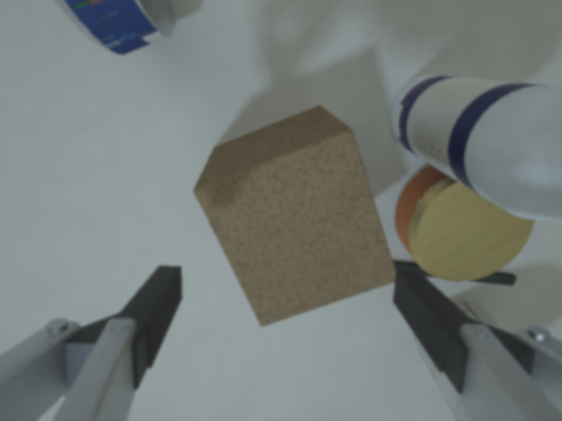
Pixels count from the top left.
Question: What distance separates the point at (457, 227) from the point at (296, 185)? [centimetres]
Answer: 13

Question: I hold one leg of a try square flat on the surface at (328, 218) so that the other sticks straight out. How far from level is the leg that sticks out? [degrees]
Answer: 90

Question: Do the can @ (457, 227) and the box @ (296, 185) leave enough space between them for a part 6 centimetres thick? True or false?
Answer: False

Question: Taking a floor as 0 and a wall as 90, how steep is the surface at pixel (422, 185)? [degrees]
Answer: 90

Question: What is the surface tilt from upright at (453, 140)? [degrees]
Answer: 0

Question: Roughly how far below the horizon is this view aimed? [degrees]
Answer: 66

